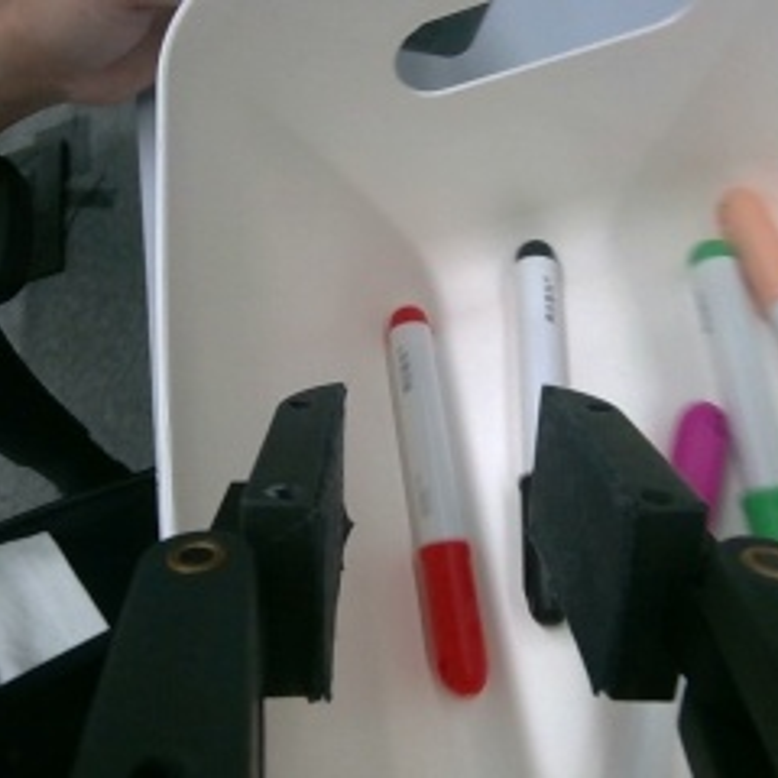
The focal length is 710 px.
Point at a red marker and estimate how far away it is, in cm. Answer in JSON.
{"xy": [452, 620], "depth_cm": 21.6}
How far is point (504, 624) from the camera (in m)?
0.224
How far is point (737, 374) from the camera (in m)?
0.226
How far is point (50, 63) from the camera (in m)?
0.301
